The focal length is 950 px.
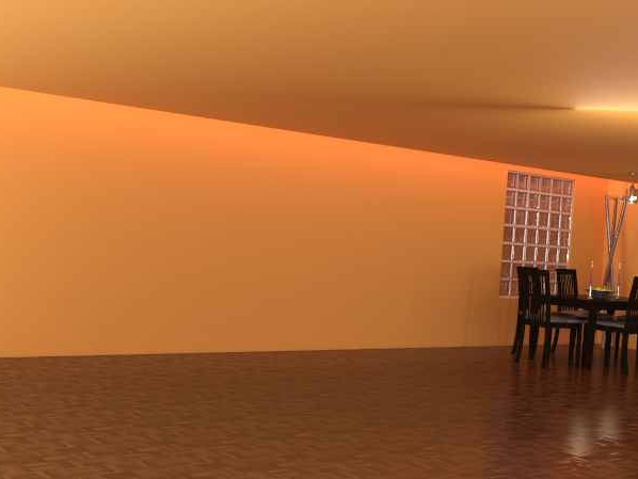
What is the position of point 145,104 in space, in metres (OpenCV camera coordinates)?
(-1.11, -0.87, 6.00)

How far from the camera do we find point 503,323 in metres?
9.39

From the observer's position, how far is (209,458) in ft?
12.8

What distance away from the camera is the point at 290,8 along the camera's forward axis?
321cm

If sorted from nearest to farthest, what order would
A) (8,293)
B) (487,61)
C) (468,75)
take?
(487,61)
(468,75)
(8,293)

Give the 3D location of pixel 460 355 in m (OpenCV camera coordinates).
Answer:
(1.22, 1.00, 8.26)

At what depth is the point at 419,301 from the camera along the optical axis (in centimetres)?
863

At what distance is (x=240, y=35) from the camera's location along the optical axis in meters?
3.71

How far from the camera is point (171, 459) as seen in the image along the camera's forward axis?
383cm

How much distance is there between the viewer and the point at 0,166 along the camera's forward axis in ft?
19.9

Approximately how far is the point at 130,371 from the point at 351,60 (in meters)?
2.82

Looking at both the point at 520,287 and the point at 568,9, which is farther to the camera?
the point at 520,287

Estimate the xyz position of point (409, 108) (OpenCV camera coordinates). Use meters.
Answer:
(0.51, -0.75, 5.46)

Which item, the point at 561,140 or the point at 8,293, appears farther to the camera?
the point at 561,140

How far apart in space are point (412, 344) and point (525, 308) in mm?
1088

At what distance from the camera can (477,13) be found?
3.13m

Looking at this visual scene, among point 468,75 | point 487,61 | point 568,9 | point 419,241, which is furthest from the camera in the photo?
point 419,241

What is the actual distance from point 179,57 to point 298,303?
375 centimetres

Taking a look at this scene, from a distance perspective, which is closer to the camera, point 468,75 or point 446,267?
point 468,75

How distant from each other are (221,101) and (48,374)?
1946 millimetres

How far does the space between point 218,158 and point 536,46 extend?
3.89m

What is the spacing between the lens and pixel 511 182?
370 inches

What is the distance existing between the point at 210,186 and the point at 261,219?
1.80 ft
